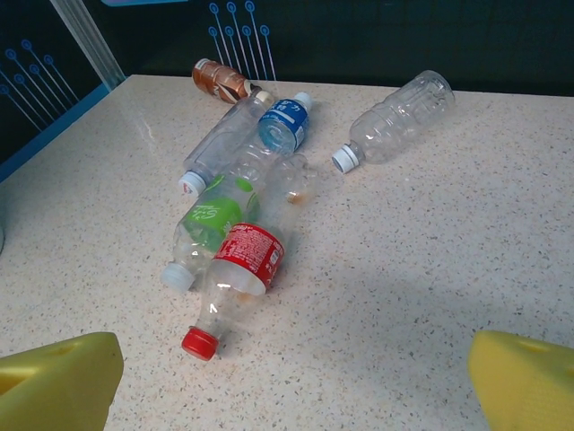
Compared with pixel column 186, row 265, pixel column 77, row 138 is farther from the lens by 12 inches.
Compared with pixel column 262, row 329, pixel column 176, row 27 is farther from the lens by 13 inches.
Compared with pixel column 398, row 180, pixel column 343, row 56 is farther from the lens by 6 inches.
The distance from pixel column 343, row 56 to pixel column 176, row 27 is 13 inches.
